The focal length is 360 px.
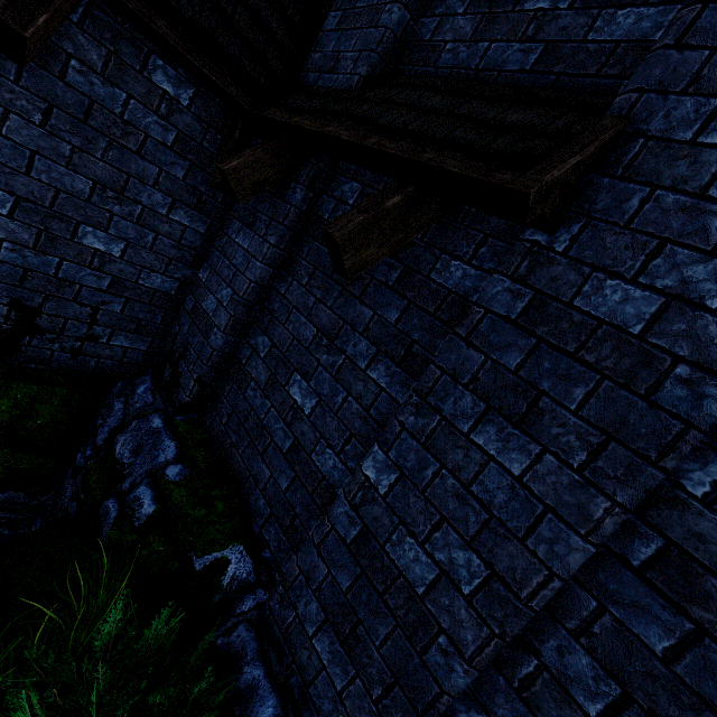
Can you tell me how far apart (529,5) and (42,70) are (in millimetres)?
3328

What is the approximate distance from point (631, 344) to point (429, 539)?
1224mm

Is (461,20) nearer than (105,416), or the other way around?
(461,20)

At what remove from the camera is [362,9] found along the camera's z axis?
116 inches

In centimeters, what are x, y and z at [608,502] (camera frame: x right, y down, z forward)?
(94, 54, 135)

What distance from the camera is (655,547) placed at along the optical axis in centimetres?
140

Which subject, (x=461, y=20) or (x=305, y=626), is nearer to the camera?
(x=305, y=626)

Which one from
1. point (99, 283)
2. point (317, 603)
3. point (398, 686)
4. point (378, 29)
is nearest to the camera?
point (398, 686)

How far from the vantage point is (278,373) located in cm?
300

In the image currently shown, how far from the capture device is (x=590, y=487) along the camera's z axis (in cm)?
139

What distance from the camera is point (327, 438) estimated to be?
99.7 inches

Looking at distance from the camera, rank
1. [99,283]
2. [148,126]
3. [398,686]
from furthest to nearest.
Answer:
[99,283] > [148,126] > [398,686]

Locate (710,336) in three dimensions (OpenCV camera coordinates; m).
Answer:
(1.24, -0.08, 1.27)

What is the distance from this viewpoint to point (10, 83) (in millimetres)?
2496

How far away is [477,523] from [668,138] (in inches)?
70.9

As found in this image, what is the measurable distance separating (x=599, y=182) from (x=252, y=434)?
2.84 m

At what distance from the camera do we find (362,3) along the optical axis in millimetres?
2951

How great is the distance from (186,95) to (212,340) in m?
2.12

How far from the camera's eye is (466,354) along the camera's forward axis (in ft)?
5.92

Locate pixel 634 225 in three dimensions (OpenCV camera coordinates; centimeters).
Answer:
(114, -55, 147)

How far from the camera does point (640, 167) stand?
4.93 ft

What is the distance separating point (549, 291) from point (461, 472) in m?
0.93
